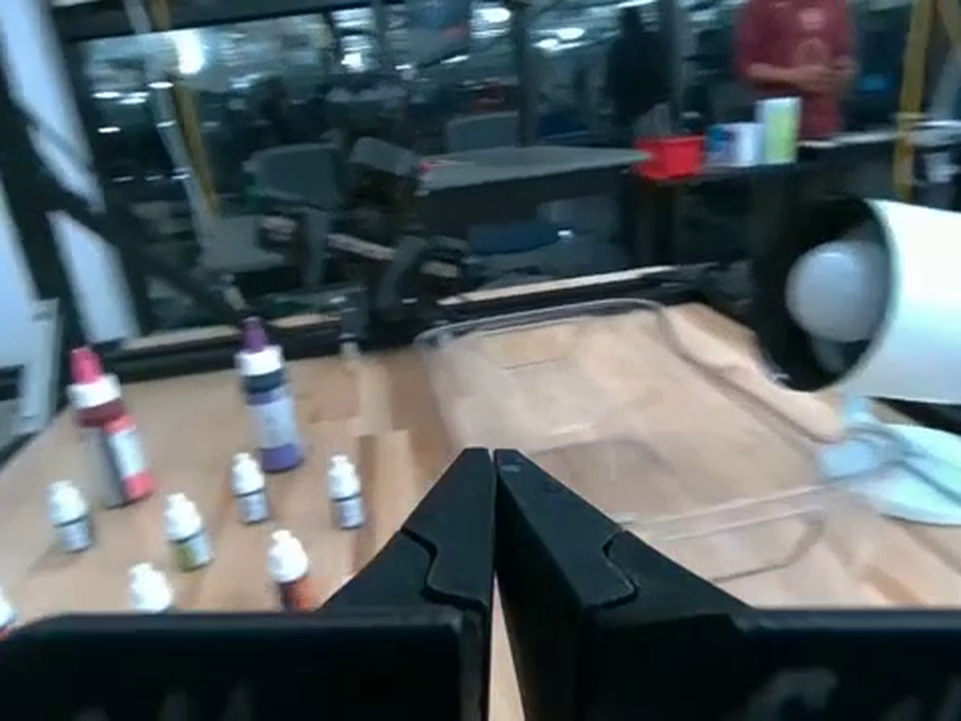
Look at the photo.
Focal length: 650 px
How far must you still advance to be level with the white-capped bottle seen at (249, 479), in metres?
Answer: Roughly 0.283 m ahead of the tips.
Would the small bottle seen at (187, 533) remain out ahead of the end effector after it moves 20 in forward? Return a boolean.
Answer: False
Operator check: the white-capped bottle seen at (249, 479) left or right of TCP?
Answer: Left, judging by the image.
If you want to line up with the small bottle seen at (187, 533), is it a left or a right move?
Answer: Confirmed: left.
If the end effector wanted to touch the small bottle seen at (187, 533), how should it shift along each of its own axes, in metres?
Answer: It's 0.161 m left, 0.180 m down and 0.236 m forward in the gripper's frame.
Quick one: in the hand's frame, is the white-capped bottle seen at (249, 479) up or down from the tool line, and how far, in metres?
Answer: It's 0.170 m down.
